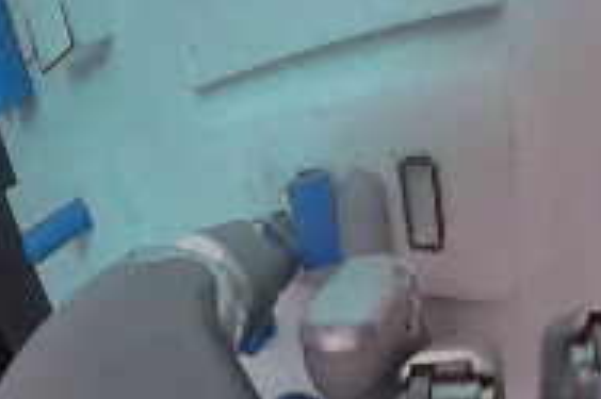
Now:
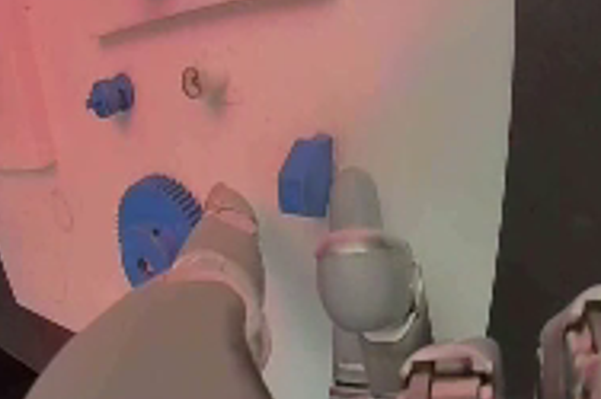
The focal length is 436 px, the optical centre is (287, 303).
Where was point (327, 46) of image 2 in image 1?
[497, 340]
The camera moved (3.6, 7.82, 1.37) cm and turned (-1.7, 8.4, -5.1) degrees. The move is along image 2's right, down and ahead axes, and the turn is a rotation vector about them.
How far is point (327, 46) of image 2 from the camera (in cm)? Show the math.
Same point in image 1: (497, 340)
Lens distortion: too large to triangulate
Depth by eye ≈ 13.2 cm
